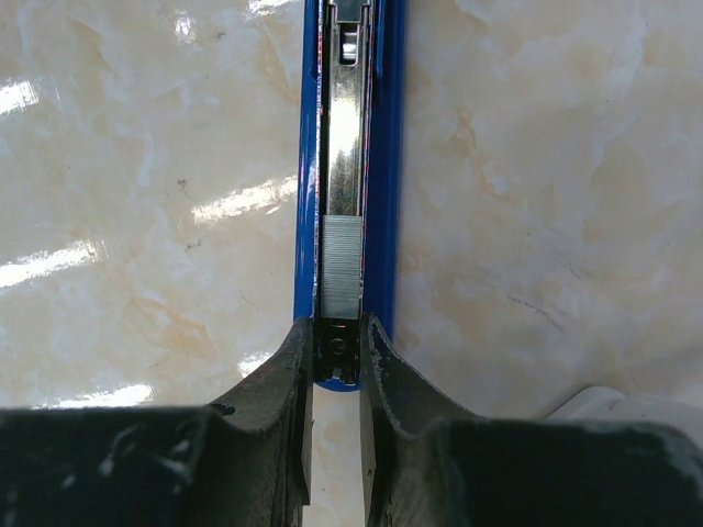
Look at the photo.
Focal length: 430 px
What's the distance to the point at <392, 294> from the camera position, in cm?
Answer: 15.4
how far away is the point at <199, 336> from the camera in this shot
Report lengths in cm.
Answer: 17.2
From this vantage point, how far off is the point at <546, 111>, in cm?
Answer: 14.0
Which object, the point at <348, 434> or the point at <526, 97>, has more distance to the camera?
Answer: point at <348, 434>
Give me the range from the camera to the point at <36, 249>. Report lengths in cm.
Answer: 17.4
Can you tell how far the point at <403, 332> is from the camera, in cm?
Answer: 16.1
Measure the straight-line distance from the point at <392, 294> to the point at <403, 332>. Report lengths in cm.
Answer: 1.7
